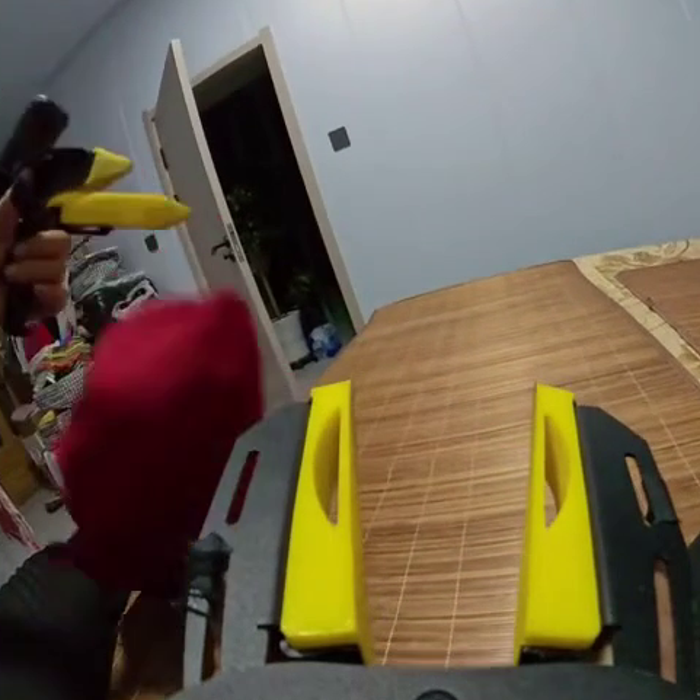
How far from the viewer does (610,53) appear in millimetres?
1632

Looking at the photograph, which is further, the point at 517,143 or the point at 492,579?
the point at 517,143

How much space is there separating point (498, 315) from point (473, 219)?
125.5 centimetres

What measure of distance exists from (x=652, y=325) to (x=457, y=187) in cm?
173.8

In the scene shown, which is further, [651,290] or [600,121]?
[600,121]

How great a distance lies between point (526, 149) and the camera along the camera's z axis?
2018 mm

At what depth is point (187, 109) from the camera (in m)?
2.084

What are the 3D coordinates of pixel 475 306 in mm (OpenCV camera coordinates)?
(450, -166, 1422)

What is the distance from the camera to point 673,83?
60.05 inches

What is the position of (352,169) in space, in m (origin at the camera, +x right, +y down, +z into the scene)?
(-0.015, -1.148, 2.487)

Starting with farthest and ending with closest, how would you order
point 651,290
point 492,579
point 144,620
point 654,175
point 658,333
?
point 654,175
point 651,290
point 658,333
point 144,620
point 492,579

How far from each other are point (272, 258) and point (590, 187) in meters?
3.127

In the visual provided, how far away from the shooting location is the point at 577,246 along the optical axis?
205.7cm

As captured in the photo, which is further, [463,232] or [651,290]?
[463,232]

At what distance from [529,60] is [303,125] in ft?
4.760

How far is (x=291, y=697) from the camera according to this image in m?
0.042

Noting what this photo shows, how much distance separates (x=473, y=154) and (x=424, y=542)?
89.11 inches

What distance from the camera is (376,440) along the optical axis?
30.35 inches

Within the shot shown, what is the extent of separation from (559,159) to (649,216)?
2.008 feet

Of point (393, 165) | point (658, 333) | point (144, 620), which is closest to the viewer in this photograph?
point (144, 620)

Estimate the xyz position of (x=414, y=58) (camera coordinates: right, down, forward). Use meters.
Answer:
(0.292, -1.760, 2.104)

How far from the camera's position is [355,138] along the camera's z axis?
241.3 cm

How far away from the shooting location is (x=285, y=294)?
14.191ft
